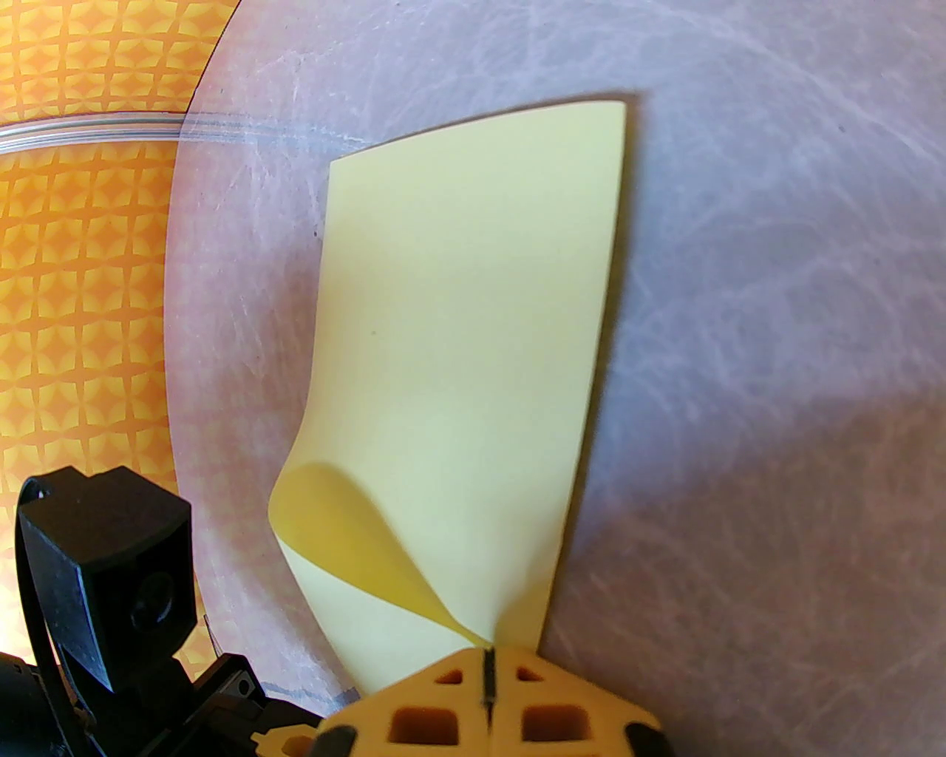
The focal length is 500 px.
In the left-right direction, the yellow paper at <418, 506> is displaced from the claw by 0.015 m left.
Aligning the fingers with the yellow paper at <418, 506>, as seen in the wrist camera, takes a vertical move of 0.019 m up.
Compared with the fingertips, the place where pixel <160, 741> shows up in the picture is lower.
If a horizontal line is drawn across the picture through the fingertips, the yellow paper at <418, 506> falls above it.
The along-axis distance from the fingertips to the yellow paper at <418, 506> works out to 0.024 m.
